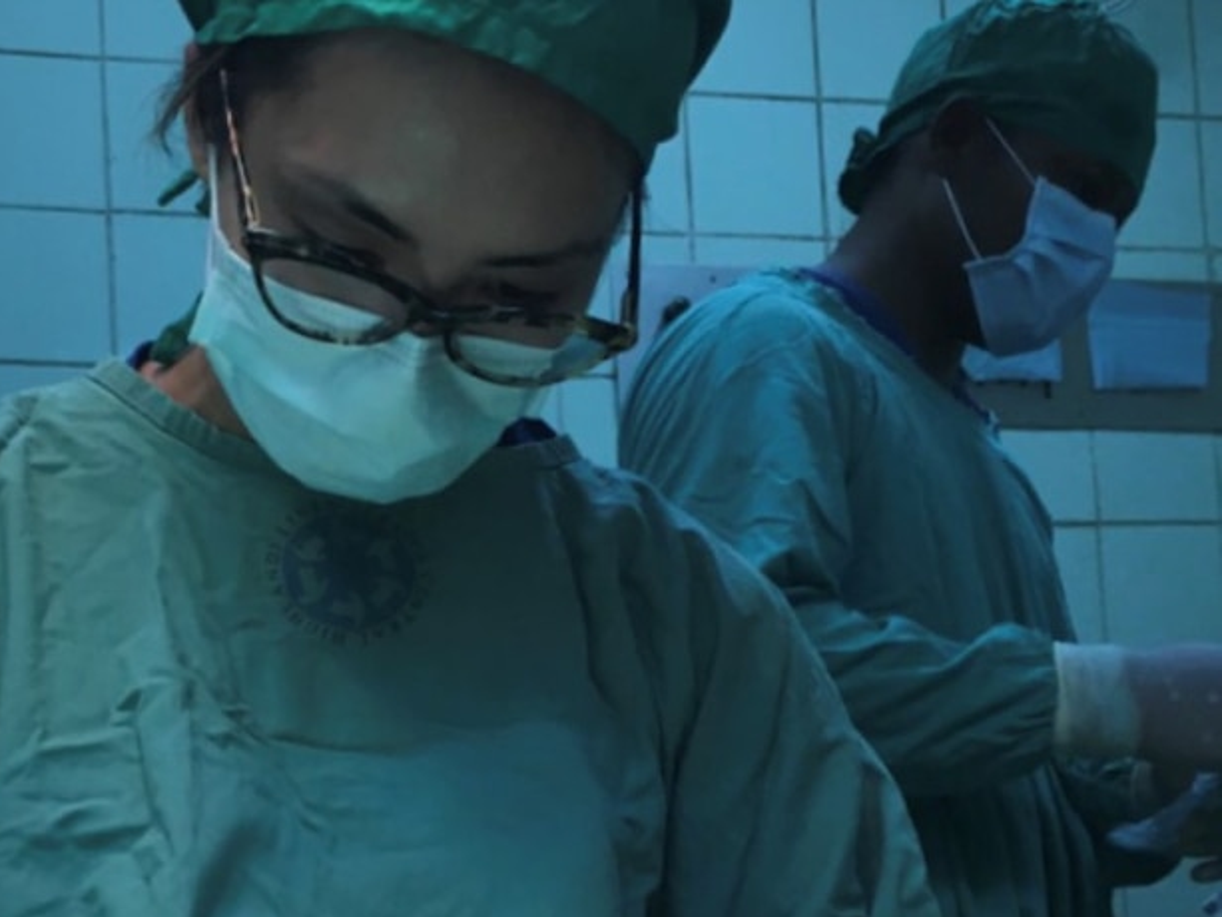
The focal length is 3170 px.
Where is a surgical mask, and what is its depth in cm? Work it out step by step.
Pixel: (353, 393)
Edges: (194, 329), (493, 445)
Size in pixels = √((493 − 194)² + (445 − 329)²) = 321 px
Actual size ≈ 11.9 cm
Distance from the camera = focal length × actual size ÷ size in pixels = 3170 × 11.9 ÷ 321 = 117.5 cm
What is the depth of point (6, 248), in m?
2.18
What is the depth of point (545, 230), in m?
1.17
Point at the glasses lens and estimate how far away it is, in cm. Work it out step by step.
Pixel: (527, 353)
Edges: (453, 349), (607, 355)
Size in pixels = √((607 − 453)² + (355 − 349)²) = 154 px
Actual size ≈ 5.7 cm
Distance from the camera = focal length × actual size ÷ size in pixels = 3170 × 5.7 ÷ 154 = 117.3 cm
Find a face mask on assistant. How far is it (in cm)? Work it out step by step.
Pixel: (1039, 268)
Edges: (1005, 355), (1067, 192)
Size in pixels = √((1067 − 1005)² + (355 − 192)²) = 174 px
Actual size ≈ 9.6 cm
Distance from the camera = focal length × actual size ÷ size in pixels = 3170 × 9.6 ÷ 174 = 174.9 cm
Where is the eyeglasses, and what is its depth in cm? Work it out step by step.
Pixel: (399, 307)
Edges: (248, 256), (630, 347)
Size in pixels = √((630 − 248)² + (347 − 256)²) = 393 px
Actual size ≈ 14.5 cm
Distance from the camera = focal length × actual size ÷ size in pixels = 3170 × 14.5 ÷ 393 = 117.0 cm
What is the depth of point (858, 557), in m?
1.63
